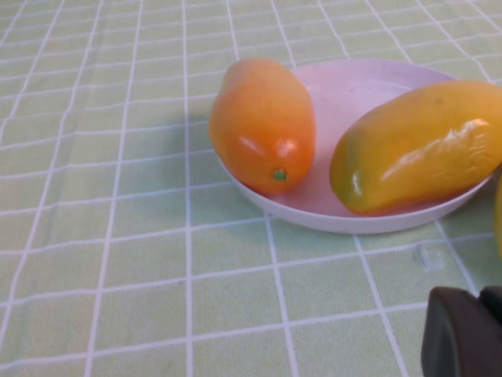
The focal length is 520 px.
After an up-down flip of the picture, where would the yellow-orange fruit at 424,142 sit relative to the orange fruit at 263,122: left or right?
right
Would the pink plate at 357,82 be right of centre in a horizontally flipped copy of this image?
no
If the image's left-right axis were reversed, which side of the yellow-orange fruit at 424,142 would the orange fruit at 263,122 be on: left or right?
right
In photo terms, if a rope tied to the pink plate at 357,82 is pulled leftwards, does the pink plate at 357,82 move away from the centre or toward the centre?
toward the centre
